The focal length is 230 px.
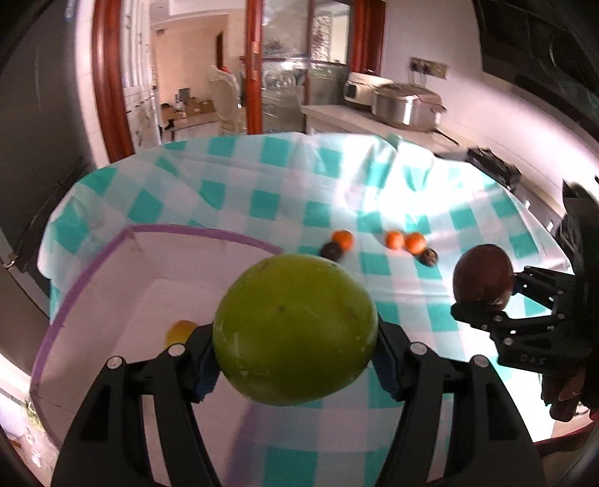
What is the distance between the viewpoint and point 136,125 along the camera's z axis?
1.175 m

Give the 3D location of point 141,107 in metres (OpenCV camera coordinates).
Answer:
(-1.358, -1.204, 1.372)

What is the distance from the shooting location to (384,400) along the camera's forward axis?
0.746 feet

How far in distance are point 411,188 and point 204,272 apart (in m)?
0.437

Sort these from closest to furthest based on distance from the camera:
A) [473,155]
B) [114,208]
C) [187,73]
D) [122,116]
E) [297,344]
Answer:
[297,344]
[114,208]
[473,155]
[122,116]
[187,73]

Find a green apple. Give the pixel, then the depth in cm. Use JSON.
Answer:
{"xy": [295, 334], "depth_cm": 6.4}

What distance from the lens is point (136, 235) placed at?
282 millimetres

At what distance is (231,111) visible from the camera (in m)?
1.825

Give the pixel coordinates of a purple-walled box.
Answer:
(97,262)

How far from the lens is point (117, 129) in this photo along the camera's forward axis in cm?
72.2

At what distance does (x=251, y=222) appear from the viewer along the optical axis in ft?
1.502

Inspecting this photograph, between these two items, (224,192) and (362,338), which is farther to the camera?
(224,192)

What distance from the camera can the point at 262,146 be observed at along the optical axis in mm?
420

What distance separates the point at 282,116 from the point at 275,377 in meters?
1.731

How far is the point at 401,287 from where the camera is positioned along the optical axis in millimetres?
361

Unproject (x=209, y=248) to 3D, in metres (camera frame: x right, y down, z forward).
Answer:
(-0.117, 0.002, 0.289)

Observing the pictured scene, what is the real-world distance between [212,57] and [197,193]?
5368 mm

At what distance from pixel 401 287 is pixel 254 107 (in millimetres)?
1132

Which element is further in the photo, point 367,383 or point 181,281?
point 181,281

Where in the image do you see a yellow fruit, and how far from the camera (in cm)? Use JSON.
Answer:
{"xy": [181, 330], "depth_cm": 23.0}
